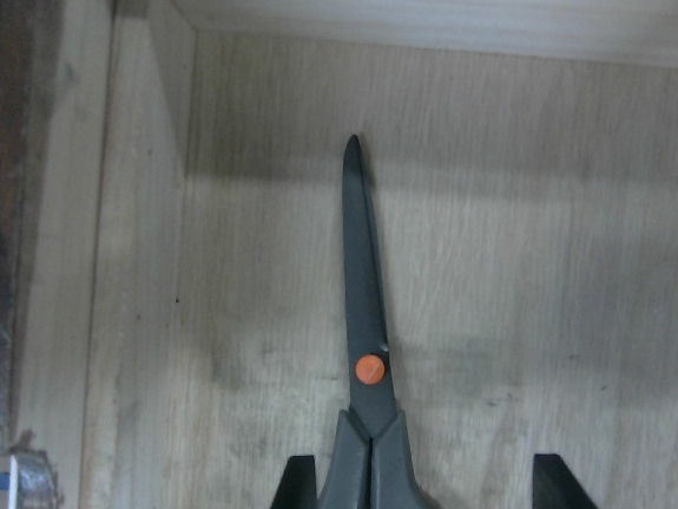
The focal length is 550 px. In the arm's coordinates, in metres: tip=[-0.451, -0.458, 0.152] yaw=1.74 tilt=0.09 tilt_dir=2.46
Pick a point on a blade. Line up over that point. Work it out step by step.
Blade: pixel (373, 402)
Spot straight below the gripper: (411, 449)
Gap right in the image ≈ -0.014 m
Gap up in the image ≈ 0.016 m
Image right, in the arm's axes = (cos(yaw), sin(yaw)) = (cos(1.74), sin(1.74)) = (-0.168, 0.986)
Image up, in the arm's axes = (-sin(yaw), cos(yaw)) = (-0.986, -0.168)
Move = gap right × image right + gap up × image up = -0.014 × (-0.168, 0.986) + 0.016 × (-0.986, -0.168) = (-0.013, -0.016) m
Goal = tip + move = (-0.451, -0.458) + (-0.013, -0.016) = (-0.464, -0.474) m
Distance to move = √((-0.013)² + (-0.016)²) = 0.021 m
Lined up before moving (within 0.02 m)? 0.021 ≥ 0.02, so no
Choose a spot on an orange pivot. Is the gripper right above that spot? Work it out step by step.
Orange pivot: pixel (370, 366)
Spot straight below the gripper: (411, 449)
Gap right in the image ≈ -0.014 m
Gap up in the image ≈ 0.029 m
Image right, in the arm's axes = (cos(yaw), sin(yaw)) = (cos(1.74), sin(1.74)) = (-0.168, 0.986)
Image up, in the arm's axes = (-sin(yaw), cos(yaw)) = (-0.986, -0.168)
Move = gap right × image right + gap up × image up = -0.014 × (-0.168, 0.986) + 0.029 × (-0.986, -0.168) = (-0.026, -0.019) m
Goal = tip + move = (-0.451, -0.458) + (-0.026, -0.019) = (-0.477, -0.477) m
Distance to move = √((-0.026)² + (-0.019)²) = 0.032 m
Lined up (within 0.02 m)? 0.032 ≥ 0.02, so no
